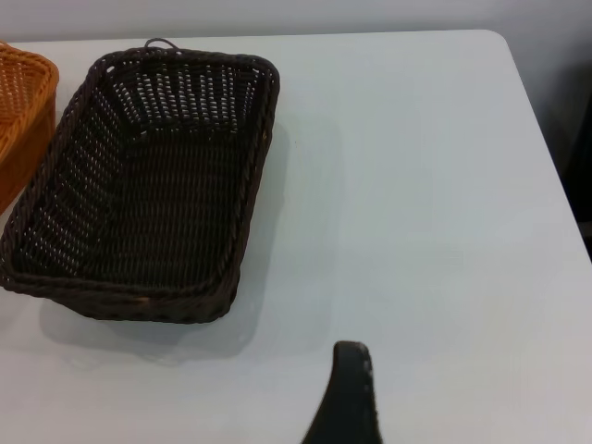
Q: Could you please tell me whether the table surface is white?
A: Yes, it is white.
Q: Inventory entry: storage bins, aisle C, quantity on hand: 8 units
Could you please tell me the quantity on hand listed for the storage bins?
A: The quantity on hand listed is 8 units.
Q: Of the spot at pixel <63, 239> and the spot at pixel <315, 97>, which one is farther from the camera?
A: The spot at pixel <315, 97>
Q: How far back from the lens is the black basket at <139, 185> (m)?
A: 0.593 m
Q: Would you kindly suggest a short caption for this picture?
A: Woven containers on a tabletop
Q: Please report the distance between the lens and the spot at pixel <166, 274>. Give it in m.
A: 0.533 m
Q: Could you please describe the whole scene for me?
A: A dark woven basket, which looks empty, sits on the left side of a plain white tabletop, with part of an orange-brown item beside it at the left edge. A black object, probably part of the gripper, reaches in from the bottom, and the right side of the table is bare.
Q: The spot at pixel <30, 321> or the spot at pixel <180, 155>: which one is nearer the camera?
A: The spot at pixel <30, 321>
